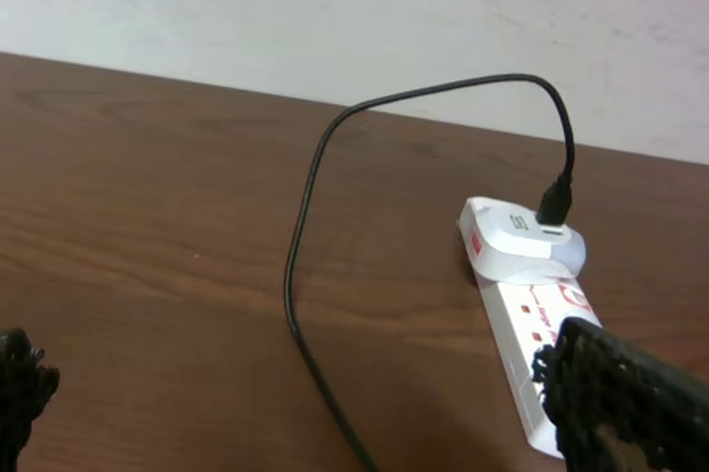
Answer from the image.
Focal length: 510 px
| fingertip distance (the white adapter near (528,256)) | 11.1 inches |
